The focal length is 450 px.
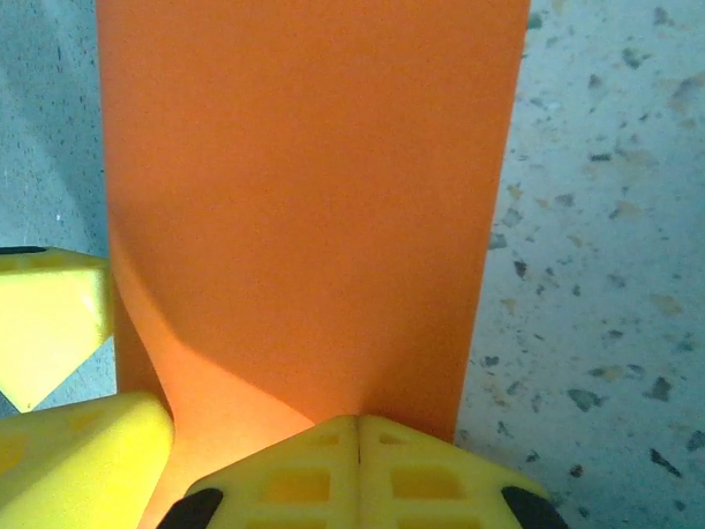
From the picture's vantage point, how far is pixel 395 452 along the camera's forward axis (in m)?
0.073

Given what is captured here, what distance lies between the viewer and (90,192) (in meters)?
0.191

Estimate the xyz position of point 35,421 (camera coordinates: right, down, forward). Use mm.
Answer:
(-60, 30, 85)

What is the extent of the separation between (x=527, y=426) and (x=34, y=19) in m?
0.267

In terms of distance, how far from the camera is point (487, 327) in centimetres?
7.5

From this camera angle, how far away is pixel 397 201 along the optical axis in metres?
0.077

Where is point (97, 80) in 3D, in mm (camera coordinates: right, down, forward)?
(-97, -70, 171)

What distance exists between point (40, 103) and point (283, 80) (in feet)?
0.663

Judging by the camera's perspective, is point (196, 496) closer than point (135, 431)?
Yes

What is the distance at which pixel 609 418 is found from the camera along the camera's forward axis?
6.3cm

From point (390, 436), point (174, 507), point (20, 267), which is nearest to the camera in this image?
point (174, 507)

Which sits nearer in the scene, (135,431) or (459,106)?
(459,106)

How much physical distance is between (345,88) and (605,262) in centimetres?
5.0

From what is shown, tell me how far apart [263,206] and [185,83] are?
33 mm

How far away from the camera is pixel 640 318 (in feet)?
0.195

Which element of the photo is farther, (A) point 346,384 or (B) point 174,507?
(A) point 346,384

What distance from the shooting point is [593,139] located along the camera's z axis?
2.39 inches

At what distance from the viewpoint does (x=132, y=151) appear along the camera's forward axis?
0.109 meters

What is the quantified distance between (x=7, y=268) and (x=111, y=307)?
0.106 feet

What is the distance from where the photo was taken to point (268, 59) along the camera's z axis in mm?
86

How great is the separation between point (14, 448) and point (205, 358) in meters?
0.039

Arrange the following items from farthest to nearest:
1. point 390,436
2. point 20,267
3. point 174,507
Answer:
1. point 20,267
2. point 390,436
3. point 174,507

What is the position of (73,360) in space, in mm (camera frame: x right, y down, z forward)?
(-98, 34, 157)
